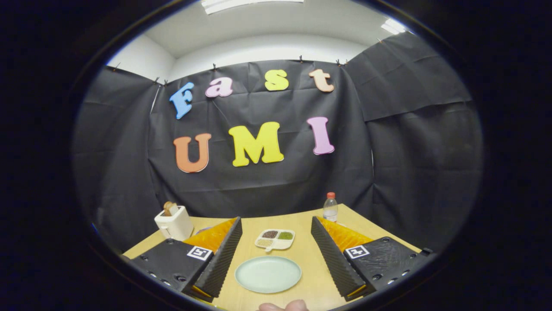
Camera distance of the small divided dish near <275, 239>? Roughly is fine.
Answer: The camera sees the small divided dish near <275, 239> at a depth of 52 cm.
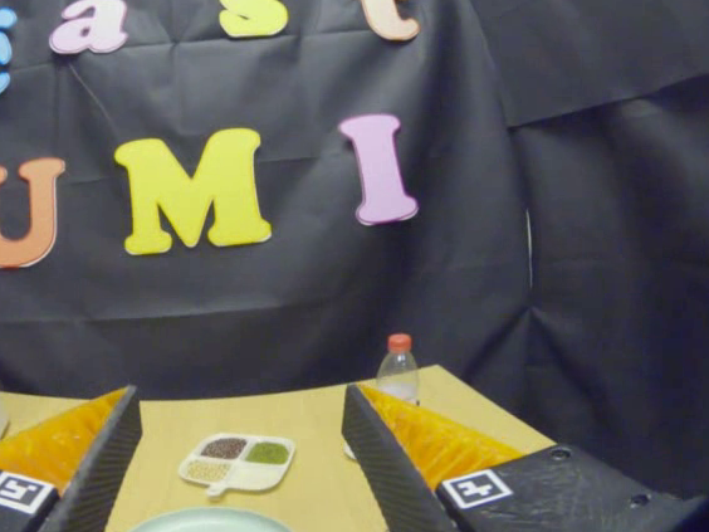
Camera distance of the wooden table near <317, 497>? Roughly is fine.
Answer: The camera sees the wooden table near <317, 497> at a depth of 48 cm.
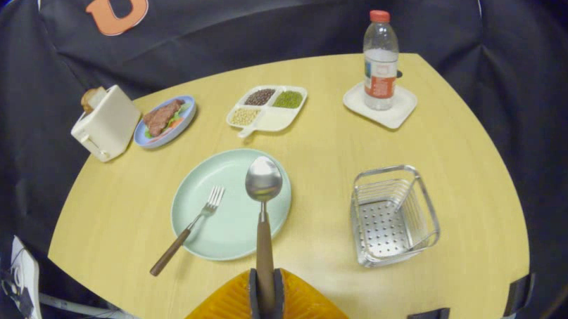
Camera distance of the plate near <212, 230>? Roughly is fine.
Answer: The camera sees the plate near <212, 230> at a depth of 33 cm.
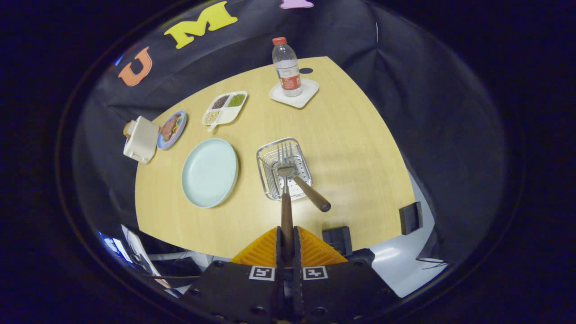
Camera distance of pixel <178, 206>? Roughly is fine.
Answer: The camera sees pixel <178, 206> at a depth of 35 cm.
